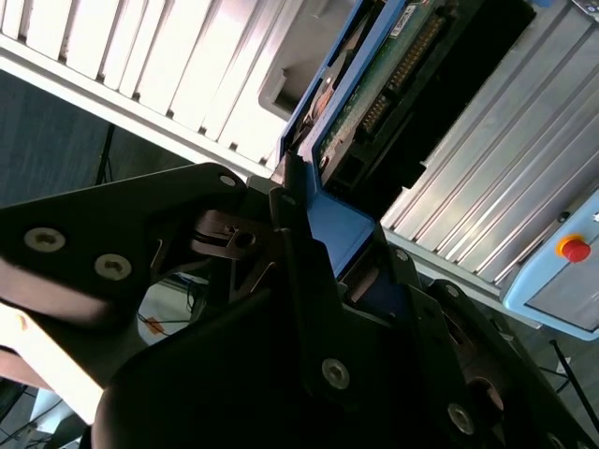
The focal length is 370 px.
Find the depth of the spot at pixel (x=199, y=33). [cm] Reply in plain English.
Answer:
The range from the camera to the spot at pixel (x=199, y=33) is 38.1 cm.
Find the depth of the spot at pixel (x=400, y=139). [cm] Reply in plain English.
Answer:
The range from the camera to the spot at pixel (x=400, y=139) is 12.4 cm.
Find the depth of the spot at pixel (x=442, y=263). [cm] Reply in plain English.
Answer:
The range from the camera to the spot at pixel (x=442, y=263) is 54.0 cm.
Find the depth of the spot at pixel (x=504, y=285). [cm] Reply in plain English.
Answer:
The range from the camera to the spot at pixel (x=504, y=285) is 53.6 cm.
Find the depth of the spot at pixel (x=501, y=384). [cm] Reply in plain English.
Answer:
The range from the camera to the spot at pixel (x=501, y=384) is 9.8 cm.
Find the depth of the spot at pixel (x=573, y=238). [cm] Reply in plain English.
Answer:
The range from the camera to the spot at pixel (x=573, y=238) is 47.3 cm.
